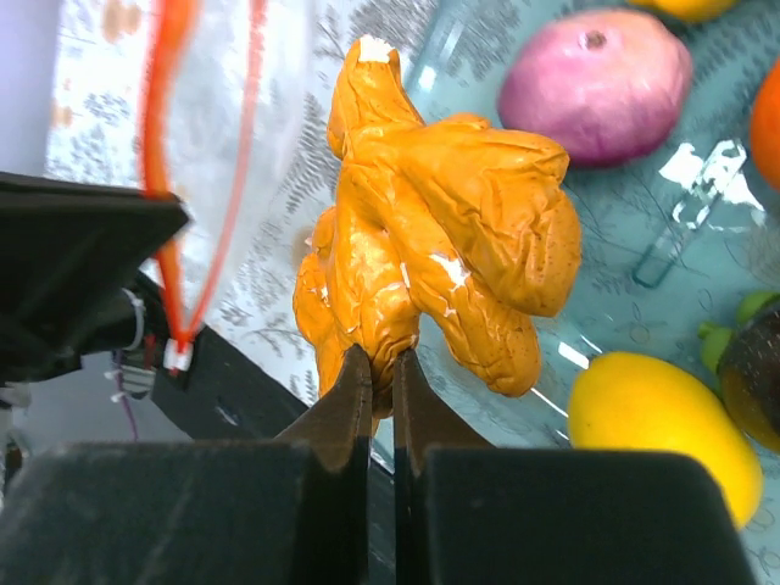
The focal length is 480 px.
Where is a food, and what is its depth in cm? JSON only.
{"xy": [600, 82], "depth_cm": 18.7}
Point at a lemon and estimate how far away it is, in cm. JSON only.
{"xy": [635, 401], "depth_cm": 19.7}
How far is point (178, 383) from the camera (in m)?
0.485
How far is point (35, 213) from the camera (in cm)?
16.9
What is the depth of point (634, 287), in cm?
24.4
